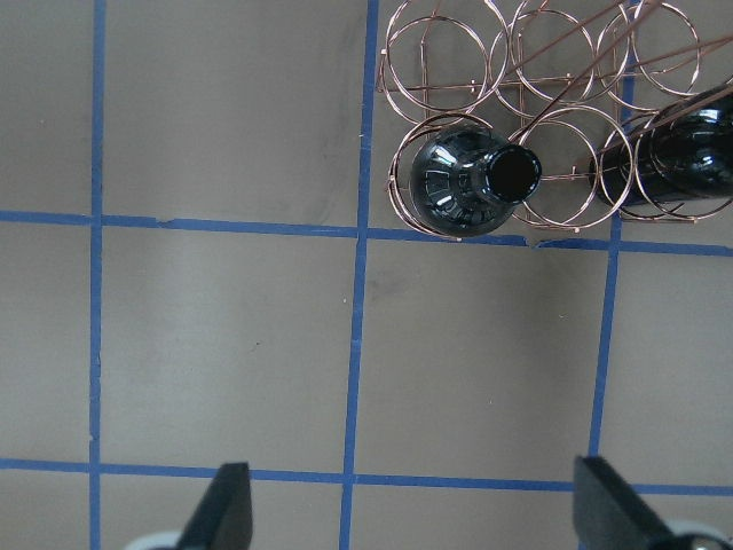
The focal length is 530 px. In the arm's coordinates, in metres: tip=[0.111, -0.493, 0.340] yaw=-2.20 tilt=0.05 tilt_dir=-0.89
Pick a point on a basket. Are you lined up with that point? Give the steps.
Basket: at (471, 86)
Where the gripper would land: (379, 320)
Gap right in the image: about 0.086 m
Gap up in the image: about 0.213 m
Image right, in the arm's axes = (cos(yaw), sin(yaw)) = (cos(-2.20), sin(-2.20)) = (-0.589, -0.808)
Image up, in the arm's axes = (-sin(yaw), cos(yaw)) = (0.808, -0.589)
Move = gap right * image right + gap up * image up = 0.086 * (-0.589, -0.808) + 0.213 * (0.808, -0.589) = (0.121, -0.195) m
Goal = tip + move = (0.111, -0.493) + (0.121, -0.195) = (0.232, -0.688) m
Length of the move = sqrt(0.121^2 + (-0.195)^2) = 0.229 m
Lined up (within 0.02 m)? 0.229 >= 0.02, so no
